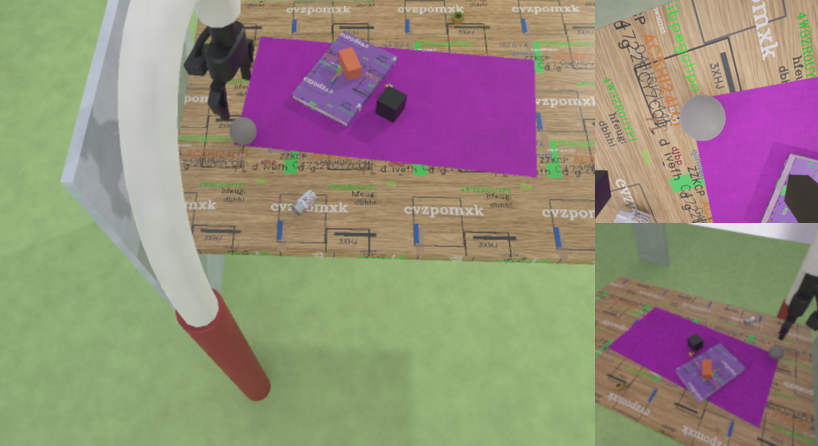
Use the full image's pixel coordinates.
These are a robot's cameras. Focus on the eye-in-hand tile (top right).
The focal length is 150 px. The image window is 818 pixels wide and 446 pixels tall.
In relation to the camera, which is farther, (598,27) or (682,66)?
(598,27)

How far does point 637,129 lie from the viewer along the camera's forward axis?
223 millimetres

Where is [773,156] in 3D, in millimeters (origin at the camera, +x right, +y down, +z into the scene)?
(100, 67, 236)

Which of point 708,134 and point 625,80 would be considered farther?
point 625,80

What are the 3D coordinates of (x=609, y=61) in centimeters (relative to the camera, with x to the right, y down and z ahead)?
(-13.2, -6.8, 20.1)

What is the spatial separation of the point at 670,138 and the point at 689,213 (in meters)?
0.136

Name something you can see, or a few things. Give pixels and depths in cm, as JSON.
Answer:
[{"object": "ball", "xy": [702, 117], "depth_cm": 16.2}, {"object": "battery", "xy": [631, 215], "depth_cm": 23.4}, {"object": "book", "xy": [817, 171], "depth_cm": 22.4}]

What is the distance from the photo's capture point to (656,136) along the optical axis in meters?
0.226

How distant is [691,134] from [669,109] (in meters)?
0.064

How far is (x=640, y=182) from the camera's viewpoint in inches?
9.56

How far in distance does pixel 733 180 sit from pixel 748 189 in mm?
30

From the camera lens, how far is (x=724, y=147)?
0.760 ft

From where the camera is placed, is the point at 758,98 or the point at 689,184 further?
the point at 689,184

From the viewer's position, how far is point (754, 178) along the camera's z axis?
0.802 feet

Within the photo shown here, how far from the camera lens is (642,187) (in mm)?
245

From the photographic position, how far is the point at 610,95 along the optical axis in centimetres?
21.1

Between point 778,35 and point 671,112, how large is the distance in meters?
0.173

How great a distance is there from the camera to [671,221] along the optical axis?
0.261 m
